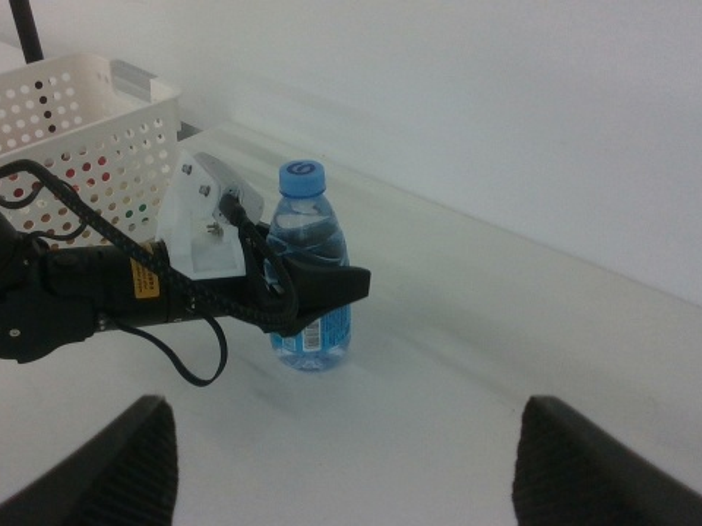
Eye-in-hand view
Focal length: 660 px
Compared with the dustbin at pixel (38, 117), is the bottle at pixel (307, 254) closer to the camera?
yes

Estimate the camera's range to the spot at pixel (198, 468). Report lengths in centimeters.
Somewhere near 44.9 cm.

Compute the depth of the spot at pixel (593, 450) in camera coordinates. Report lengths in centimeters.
The camera is 9.5 cm from the spot at pixel (593, 450).

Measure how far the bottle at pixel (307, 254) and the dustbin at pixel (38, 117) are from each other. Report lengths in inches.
Close to 16.8 in.

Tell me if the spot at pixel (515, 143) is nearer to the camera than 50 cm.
no

